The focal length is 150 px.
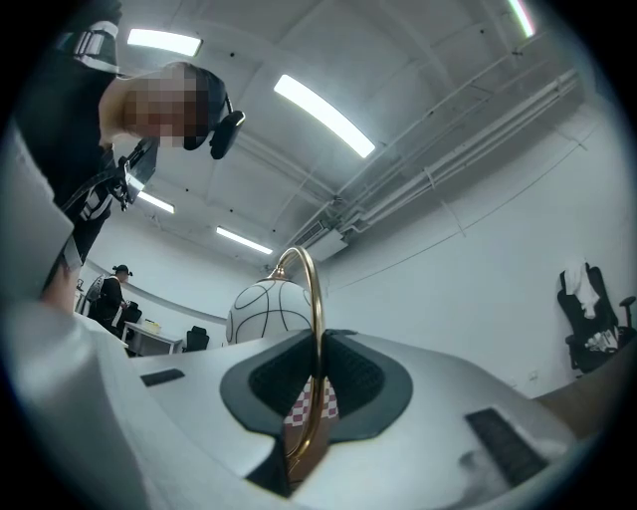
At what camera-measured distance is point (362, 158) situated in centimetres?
203.0

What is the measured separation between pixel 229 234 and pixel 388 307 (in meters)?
2.862

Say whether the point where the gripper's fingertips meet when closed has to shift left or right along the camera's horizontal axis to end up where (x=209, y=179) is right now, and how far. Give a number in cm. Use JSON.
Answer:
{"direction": "left", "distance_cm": 196.8}

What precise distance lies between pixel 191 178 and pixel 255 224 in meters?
1.565

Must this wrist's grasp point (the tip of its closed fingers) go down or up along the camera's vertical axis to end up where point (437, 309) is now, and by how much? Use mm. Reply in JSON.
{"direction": "down", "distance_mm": 561}

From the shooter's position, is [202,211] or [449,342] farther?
[202,211]

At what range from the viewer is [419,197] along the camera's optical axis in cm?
198.1

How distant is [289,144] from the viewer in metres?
1.896

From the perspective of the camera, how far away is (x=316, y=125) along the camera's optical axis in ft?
5.467

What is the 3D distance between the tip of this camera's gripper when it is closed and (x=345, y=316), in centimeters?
251.9

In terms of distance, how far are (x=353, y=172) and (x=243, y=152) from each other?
68.48 inches

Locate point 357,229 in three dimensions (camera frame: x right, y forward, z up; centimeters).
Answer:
(58.8, 227.5, 37.7)

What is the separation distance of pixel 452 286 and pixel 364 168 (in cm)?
169.5

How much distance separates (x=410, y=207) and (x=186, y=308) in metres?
4.673

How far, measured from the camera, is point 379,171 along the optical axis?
2143 mm

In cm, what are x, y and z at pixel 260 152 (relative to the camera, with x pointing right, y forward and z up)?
(-90.8, 194.3, 153.6)

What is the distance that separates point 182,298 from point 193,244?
1.300 meters

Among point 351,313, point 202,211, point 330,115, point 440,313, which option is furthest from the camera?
point 202,211

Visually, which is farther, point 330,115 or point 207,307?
point 207,307

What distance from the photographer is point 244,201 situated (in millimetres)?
2615

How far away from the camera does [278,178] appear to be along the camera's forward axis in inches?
85.07

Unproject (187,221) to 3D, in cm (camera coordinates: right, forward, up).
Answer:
(-309.5, 279.7, 75.3)

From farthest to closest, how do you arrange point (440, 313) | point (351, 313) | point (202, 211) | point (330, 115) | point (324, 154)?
point (202, 211) → point (351, 313) → point (324, 154) → point (440, 313) → point (330, 115)

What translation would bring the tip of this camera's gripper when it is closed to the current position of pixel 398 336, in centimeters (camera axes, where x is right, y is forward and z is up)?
(97.8, 148.7, -96.5)

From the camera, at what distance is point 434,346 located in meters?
1.224

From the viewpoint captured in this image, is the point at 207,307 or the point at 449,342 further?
the point at 207,307

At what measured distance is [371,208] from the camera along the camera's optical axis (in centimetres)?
199.8
